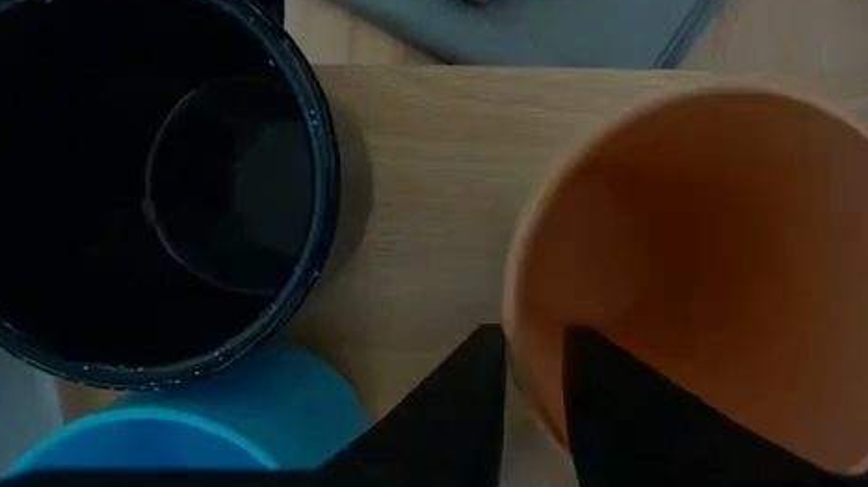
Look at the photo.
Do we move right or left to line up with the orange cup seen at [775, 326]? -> right
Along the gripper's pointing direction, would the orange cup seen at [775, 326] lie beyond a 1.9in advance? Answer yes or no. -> no
